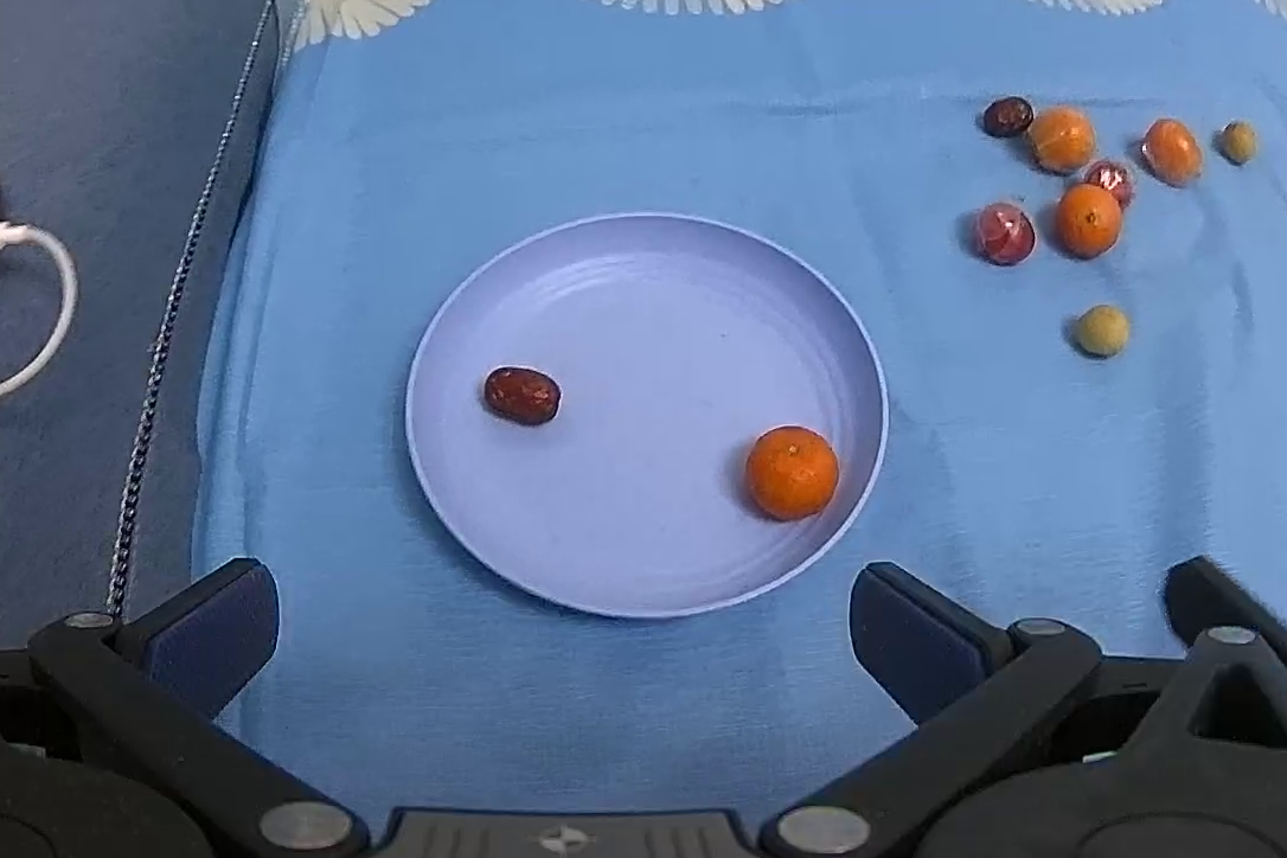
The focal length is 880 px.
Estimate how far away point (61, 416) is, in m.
0.283
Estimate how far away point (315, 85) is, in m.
0.528
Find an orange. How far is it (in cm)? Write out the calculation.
Location: (789, 465)
Edges: (746, 472), (838, 472)
Size in pixels = 838 - 746 = 92 px
Actual size ~ 3.7 cm
Distance = focal length * actual size / size in pixels = 880 * 3.7 / 92 = 35.4 cm
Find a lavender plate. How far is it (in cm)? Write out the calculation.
Location: (685, 337)
Edges: (407, 415), (885, 415)
Size in pixels = 885 - 407 = 478 px
Actual size ~ 19.7 cm
Distance = focal length * actual size / size in pixels = 880 * 19.7 / 478 = 36.3 cm
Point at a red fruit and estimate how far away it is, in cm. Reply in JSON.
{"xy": [1000, 229], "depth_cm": 40.1}
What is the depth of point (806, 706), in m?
0.299
